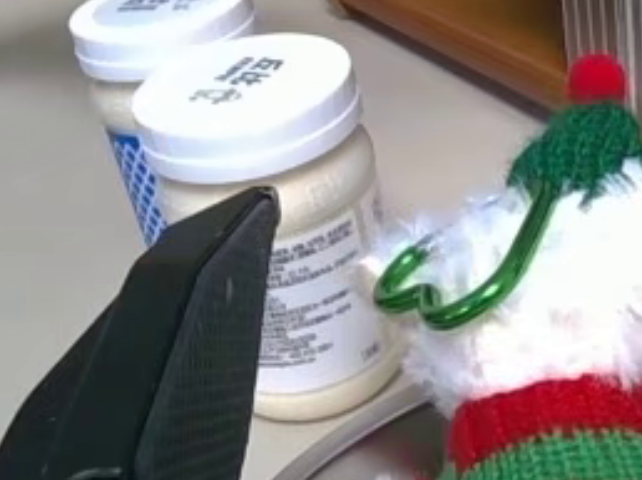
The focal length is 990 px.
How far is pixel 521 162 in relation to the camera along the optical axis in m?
0.21

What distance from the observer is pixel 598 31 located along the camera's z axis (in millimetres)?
335

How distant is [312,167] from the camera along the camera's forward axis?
0.842 ft

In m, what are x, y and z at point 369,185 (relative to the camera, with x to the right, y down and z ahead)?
(0.014, -0.015, 0.273)

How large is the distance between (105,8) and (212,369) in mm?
255

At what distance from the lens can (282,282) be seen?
0.27 metres

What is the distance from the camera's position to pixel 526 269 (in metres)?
0.18

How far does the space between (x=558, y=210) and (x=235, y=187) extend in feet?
0.30

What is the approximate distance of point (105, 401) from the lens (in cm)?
7.7

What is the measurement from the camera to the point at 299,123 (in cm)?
24.9

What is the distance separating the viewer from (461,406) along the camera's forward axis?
0.19 m

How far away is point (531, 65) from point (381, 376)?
6.03 inches

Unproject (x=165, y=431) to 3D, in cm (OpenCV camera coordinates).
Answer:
(-1.1, 1.4, 7.8)

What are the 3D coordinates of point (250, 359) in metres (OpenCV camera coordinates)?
(-0.007, 0.012, 0.101)

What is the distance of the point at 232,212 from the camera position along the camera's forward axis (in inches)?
4.06

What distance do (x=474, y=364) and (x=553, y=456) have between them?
0.078ft

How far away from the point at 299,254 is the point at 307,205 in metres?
0.01

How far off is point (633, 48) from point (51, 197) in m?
0.24
